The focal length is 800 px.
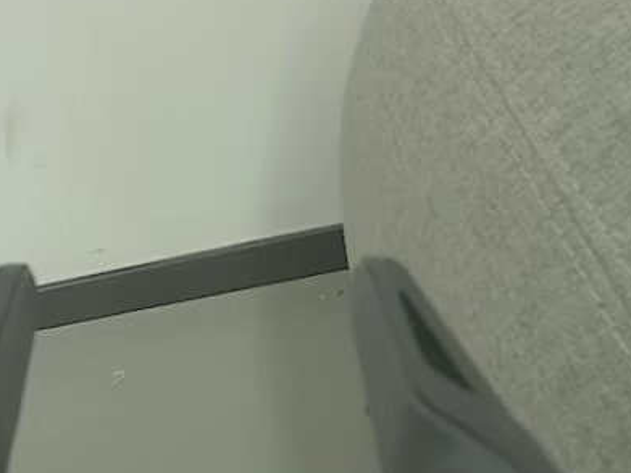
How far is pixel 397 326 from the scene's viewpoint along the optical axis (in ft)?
0.31

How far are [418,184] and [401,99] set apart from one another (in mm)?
34

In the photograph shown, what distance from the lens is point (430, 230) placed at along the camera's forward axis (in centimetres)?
23.4

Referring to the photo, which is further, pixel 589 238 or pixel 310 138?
pixel 310 138

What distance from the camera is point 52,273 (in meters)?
0.56

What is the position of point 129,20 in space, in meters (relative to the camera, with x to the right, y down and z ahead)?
(-0.102, -0.121, 0.435)

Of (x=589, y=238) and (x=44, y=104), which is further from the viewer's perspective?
(x=44, y=104)

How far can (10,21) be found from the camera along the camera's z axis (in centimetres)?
42.1

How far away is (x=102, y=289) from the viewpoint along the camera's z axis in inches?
22.92

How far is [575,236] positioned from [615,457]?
47mm

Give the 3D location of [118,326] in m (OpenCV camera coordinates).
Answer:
(-0.149, 0.070, 0.593)

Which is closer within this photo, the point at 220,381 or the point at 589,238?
the point at 589,238

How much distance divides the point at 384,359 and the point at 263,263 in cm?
49.7

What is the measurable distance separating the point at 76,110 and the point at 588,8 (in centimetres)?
33.4

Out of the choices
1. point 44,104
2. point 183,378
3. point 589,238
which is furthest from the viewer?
point 183,378

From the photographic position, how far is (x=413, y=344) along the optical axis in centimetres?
9.2

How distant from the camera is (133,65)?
0.46m

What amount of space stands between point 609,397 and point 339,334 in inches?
16.18

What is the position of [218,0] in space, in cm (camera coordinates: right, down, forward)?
(-5.3, -12.9, 43.8)

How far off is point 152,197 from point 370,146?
0.886 feet

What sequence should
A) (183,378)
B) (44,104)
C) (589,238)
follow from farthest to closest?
(183,378) → (44,104) → (589,238)

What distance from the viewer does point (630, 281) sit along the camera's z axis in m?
0.17

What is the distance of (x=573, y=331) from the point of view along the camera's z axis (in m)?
0.17
